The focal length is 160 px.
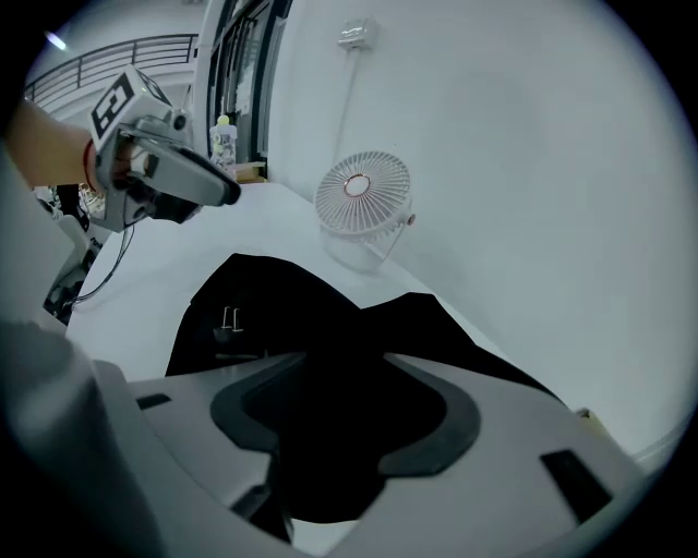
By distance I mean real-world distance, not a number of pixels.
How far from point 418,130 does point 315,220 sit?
1.003 ft

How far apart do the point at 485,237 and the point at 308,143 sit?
0.559 metres

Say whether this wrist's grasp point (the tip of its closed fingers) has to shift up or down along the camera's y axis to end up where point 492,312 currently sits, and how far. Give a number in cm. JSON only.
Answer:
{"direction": "down", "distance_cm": 3.2}

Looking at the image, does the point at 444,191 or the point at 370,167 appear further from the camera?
the point at 444,191

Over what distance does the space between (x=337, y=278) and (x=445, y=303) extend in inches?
7.62

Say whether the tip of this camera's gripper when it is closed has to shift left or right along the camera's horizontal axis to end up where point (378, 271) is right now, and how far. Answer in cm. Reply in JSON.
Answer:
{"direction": "right", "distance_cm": 6.6}

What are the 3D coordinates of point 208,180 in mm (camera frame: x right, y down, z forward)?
(-121, -84, 108)

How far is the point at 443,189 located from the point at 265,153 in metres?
1.593

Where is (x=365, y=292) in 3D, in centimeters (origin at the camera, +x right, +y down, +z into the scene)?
(3.0, 2.5, 24.5)

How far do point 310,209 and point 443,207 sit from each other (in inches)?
13.17

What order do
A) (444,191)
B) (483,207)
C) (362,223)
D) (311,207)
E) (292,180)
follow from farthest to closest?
(292,180) > (311,207) > (444,191) > (483,207) > (362,223)

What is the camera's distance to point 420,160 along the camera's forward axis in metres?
0.282

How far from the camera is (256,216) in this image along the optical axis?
1.188 feet

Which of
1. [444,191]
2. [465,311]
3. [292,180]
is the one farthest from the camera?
[292,180]

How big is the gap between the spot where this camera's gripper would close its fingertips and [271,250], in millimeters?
234

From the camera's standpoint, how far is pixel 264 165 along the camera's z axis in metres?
0.596

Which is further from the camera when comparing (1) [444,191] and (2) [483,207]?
(1) [444,191]

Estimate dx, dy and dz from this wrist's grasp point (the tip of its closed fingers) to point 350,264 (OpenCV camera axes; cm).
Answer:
(1.5, -7.3, 17.5)

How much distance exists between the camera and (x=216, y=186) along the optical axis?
0.376 ft

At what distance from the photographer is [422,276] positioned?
393mm

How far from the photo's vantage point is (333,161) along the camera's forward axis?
0.419 metres

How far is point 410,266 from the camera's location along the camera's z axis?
0.403 meters

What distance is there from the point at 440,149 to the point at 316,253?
316mm

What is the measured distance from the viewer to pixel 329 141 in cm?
39.1

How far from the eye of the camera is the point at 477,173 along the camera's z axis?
0.226m

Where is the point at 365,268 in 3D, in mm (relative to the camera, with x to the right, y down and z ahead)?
(35, -12, 280)

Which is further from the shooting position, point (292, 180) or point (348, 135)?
point (292, 180)
